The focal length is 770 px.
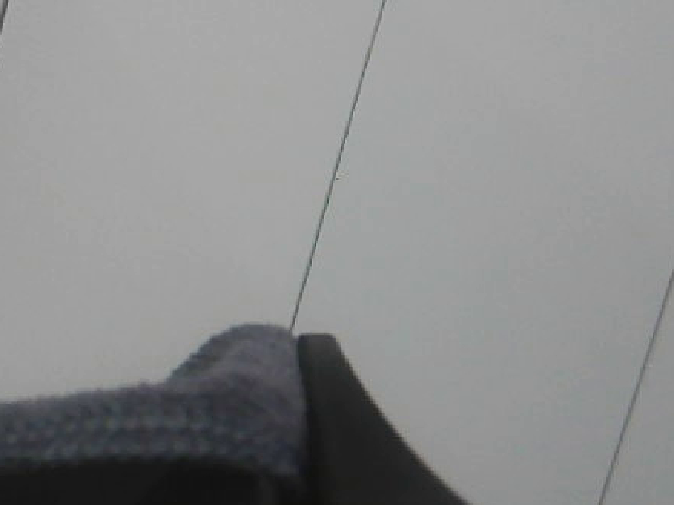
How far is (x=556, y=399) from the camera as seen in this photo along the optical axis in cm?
56.1

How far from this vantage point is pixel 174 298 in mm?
524

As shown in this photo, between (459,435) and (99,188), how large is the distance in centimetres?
30.3

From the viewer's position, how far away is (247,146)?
1.641 feet

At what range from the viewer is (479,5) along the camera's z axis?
489 millimetres

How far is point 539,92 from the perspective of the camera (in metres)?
0.506

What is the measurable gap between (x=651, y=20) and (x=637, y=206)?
12.1cm

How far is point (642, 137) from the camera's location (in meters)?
0.518

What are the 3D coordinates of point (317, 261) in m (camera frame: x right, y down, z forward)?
(-0.014, 0.006, 0.524)

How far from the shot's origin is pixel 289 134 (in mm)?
500

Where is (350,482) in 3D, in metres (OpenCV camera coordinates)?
(0.001, 0.023, 0.079)

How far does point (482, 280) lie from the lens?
1.755ft

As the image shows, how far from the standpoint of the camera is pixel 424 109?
1.650ft

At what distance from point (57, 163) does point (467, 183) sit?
0.892ft

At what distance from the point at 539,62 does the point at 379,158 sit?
4.71 inches

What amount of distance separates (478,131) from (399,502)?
45.4cm

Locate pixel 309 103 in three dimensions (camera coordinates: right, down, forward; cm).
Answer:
(-1.8, -9.7, 49.6)

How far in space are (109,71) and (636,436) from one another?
17.40 inches
